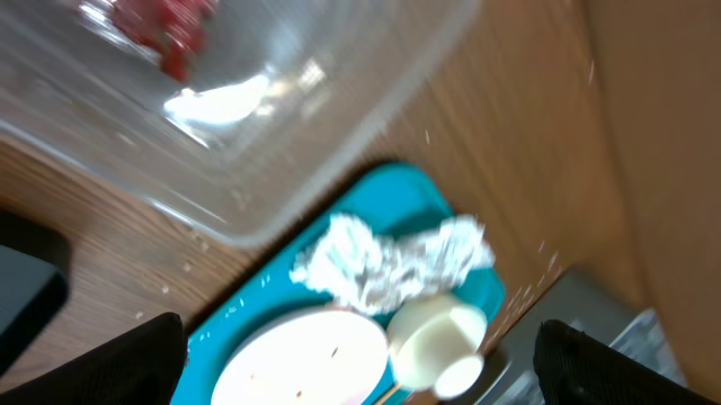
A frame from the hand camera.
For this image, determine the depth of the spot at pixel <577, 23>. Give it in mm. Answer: Around 348mm
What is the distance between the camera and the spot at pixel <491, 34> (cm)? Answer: Around 31.5cm
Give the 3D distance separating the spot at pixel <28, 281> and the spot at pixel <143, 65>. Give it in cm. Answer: Around 16.9cm
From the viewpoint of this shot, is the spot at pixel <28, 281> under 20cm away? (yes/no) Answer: No
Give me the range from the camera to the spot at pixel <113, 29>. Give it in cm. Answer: Around 20.7cm
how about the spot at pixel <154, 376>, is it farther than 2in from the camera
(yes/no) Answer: Yes
